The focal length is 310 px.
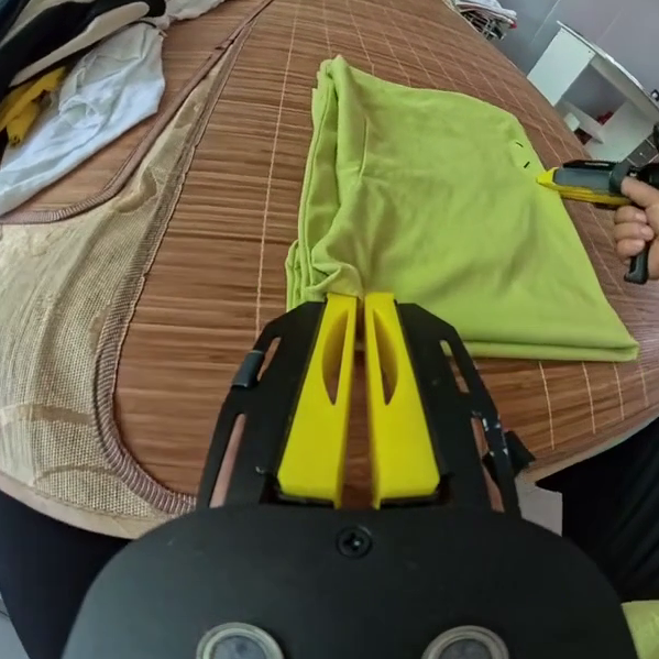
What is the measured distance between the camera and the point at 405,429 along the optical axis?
74 mm

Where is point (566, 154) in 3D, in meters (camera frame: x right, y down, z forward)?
(0.479, -0.346, 0.450)

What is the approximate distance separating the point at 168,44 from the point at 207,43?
6.3 cm

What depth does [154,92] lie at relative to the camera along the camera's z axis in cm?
25.0

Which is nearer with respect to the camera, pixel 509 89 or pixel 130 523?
pixel 130 523

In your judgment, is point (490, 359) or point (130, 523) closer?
point (130, 523)

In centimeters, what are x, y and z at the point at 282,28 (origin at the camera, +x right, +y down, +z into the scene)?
(-9.8, -53.7, 39.2)

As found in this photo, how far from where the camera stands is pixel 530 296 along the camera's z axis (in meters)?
0.229

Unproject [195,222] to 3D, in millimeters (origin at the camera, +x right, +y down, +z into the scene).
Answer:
(-100, -76, 209)

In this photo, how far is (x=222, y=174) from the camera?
237 millimetres

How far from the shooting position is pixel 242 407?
80 mm

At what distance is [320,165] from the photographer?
0.239 m

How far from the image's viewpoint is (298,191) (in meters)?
0.243

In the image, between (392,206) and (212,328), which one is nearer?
(212,328)

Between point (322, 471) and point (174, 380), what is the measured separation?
11.7 centimetres

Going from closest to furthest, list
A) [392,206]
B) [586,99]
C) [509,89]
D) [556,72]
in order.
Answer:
[392,206]
[509,89]
[556,72]
[586,99]

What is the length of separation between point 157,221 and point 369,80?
31.8 centimetres

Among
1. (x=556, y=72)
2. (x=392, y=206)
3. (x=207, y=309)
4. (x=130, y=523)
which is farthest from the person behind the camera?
(x=556, y=72)

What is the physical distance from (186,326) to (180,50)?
0.450 meters

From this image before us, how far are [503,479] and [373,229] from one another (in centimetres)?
18.9

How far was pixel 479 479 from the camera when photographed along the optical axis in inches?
2.42

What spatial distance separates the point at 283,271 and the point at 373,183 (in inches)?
4.32

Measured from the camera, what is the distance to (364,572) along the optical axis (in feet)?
0.146
